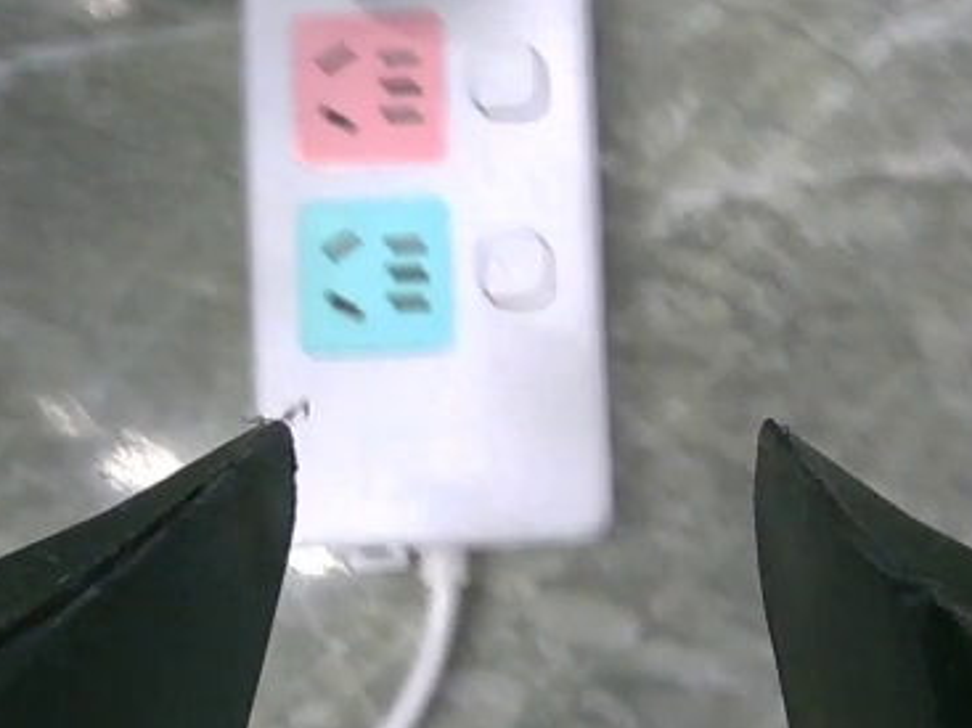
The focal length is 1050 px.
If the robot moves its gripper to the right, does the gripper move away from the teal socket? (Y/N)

Y

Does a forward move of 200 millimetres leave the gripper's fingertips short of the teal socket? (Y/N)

N

